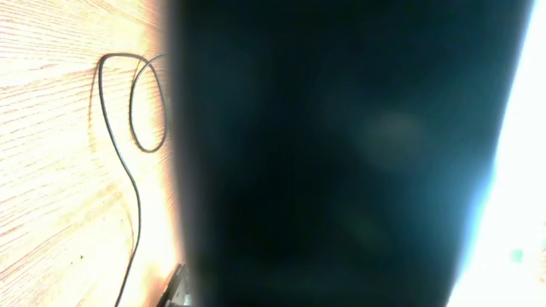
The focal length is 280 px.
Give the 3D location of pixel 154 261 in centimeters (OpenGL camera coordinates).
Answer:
(-24.6, -22.1, -57.1)

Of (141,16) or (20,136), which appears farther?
(141,16)

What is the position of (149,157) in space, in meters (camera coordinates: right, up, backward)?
(-0.246, -0.005, -0.549)

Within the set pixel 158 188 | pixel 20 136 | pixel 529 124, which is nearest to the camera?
pixel 20 136

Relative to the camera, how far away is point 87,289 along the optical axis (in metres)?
0.372

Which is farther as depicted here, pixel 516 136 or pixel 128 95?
pixel 516 136

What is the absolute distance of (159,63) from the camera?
1.918 feet

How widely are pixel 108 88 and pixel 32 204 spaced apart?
20.0cm

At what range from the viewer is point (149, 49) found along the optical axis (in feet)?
1.792

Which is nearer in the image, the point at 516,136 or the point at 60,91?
the point at 60,91

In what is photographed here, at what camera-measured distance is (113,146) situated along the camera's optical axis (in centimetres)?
43.1

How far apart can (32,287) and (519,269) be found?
1.569m

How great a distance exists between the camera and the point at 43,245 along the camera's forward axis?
0.999 feet

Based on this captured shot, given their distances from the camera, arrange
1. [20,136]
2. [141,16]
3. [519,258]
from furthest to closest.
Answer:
[519,258]
[141,16]
[20,136]

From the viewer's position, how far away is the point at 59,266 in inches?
12.83

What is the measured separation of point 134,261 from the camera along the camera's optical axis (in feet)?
1.614

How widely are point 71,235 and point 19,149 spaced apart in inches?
4.99

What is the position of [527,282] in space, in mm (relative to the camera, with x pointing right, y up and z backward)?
(1058, -533, -1145)

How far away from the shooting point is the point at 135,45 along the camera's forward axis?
492 mm

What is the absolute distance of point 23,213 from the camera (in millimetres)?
280

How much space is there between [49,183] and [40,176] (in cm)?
1.4

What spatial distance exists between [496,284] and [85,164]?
1532 millimetres

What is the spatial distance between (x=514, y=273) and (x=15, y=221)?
1.592 meters
